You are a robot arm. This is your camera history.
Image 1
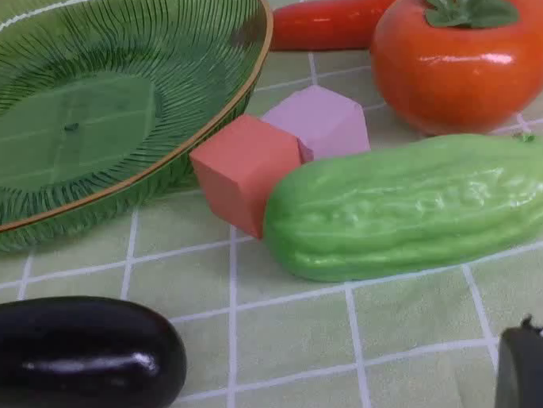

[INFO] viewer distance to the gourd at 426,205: 253 mm
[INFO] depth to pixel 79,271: 328 mm
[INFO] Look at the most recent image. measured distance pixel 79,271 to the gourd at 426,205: 162 mm
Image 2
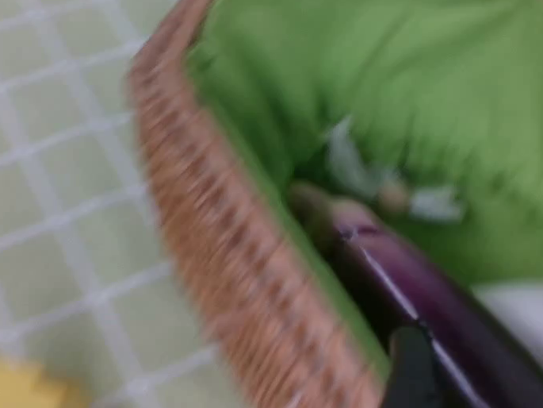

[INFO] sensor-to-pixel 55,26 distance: 431 mm
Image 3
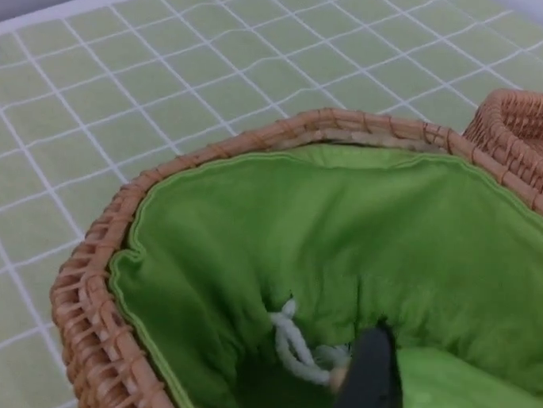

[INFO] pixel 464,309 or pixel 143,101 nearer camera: Pixel 464,309
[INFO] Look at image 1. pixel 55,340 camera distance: 254 mm
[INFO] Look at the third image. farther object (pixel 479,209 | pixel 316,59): Pixel 316,59
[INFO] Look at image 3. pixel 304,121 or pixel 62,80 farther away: Pixel 62,80
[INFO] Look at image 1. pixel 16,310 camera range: 267 mm
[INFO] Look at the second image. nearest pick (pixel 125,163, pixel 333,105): Pixel 333,105
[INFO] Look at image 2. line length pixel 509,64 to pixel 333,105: 74 mm
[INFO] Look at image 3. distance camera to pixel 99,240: 240 mm
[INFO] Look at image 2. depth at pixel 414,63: 292 mm
